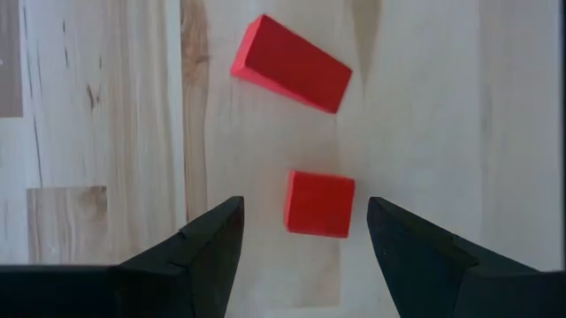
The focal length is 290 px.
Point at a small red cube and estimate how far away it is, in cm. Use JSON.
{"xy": [319, 205], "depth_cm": 14.2}
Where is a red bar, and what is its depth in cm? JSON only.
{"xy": [292, 64], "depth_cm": 15.4}
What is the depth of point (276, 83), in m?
0.153
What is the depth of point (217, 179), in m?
0.169
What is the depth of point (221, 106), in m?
0.167
